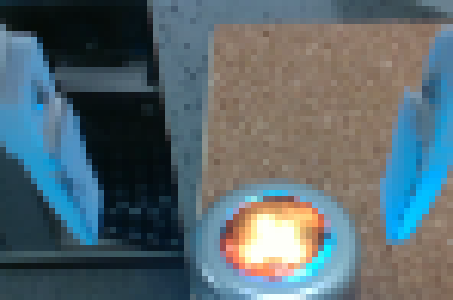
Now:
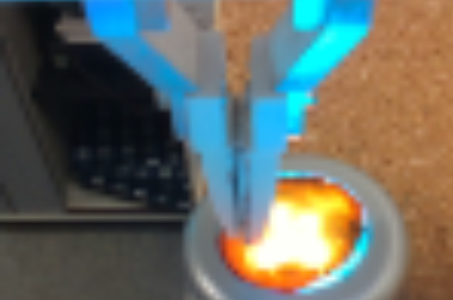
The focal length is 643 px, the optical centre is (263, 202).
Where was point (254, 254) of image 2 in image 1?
[246, 251]
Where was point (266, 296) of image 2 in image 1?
[254, 282]
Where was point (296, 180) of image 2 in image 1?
[275, 198]
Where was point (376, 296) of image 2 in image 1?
[334, 281]
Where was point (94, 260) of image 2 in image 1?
[87, 298]
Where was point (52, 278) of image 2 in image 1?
out of view
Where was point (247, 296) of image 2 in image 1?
[241, 283]
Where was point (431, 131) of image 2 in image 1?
[383, 164]
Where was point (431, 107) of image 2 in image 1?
[383, 145]
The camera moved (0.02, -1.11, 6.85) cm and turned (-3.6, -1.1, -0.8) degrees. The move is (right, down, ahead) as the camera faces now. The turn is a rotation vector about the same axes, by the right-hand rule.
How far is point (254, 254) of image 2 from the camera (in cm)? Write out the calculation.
Match in image 1: (246, 251)
Lens distortion: small
With the camera's turn undone = (246, 251) rotated by (3.6, 1.1, 0.8) degrees = (258, 210)
Shift in y = 210 - 254 = -44 px
Pixels from centre = 210 - 202 = 8 px
Depth = (focal length × move down - pixels from centre × move ahead) / shift = (643 × (-1.11) - 8 × 6.85) / (-44) = (-713.73 - 54.8) / (-44) = -768.53 / (-44) = 17.5 cm
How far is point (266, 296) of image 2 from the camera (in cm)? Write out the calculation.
Match in image 1: (254, 282)
Lens distortion: small
With the camera's turn undone = (254, 282) rotated by (3.6, 1.1, 0.8) degrees = (266, 241)
Shift in y = 241 - 296 = -55 px
Pixels from centre = 241 - 202 = 39 px
Depth = (focal length × move down - pixels from centre × move ahead) / shift = (643 × (-1.11) - 39 × 6.85) / (-55) = (-713.73 - 267.15) / (-55) = -980.88 / (-55) = 17.8 cm
